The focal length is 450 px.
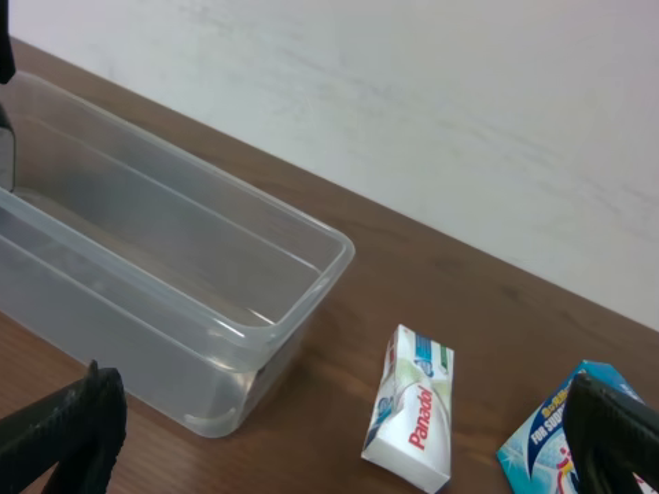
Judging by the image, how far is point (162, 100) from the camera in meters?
0.680

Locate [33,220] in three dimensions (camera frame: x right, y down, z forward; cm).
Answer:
(-15.2, -1.4, 23.2)

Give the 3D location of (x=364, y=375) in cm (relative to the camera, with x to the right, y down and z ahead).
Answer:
(2.7, 9.9, 34.3)

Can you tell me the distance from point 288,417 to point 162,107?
0.541 meters

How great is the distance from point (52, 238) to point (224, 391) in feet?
0.389

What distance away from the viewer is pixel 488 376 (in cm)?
38.8

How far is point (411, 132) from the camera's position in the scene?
0.580 meters

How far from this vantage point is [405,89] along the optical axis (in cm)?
56.1

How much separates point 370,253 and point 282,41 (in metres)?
0.310

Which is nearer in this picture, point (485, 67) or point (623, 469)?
point (623, 469)

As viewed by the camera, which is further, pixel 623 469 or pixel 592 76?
pixel 592 76

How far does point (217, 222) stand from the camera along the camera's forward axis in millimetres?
346

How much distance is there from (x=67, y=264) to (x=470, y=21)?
0.488 metres

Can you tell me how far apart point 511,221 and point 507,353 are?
0.221 m

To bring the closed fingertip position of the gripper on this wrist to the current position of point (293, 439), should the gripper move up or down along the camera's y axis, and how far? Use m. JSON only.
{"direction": "down", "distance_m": 0.085}

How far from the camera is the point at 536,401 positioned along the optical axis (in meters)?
0.380

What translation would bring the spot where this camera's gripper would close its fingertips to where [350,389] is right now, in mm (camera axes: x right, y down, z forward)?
(13, 70, 231)

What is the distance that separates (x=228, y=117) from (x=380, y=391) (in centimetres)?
48.6

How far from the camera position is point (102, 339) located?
10.04 inches

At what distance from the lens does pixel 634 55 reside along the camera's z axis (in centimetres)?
47.1

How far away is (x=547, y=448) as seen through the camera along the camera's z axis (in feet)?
0.912

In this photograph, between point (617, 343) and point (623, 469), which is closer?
point (623, 469)

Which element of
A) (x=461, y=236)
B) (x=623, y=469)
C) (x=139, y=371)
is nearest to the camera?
(x=623, y=469)

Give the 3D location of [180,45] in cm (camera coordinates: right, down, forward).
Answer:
(-21.2, -28.6, 63.6)

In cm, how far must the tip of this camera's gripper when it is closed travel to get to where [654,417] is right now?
5.6

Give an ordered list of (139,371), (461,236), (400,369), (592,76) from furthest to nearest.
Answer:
(461,236) → (592,76) → (400,369) → (139,371)

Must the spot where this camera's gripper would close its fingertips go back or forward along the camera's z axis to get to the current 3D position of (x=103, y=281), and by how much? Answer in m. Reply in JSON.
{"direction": "forward", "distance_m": 0.134}
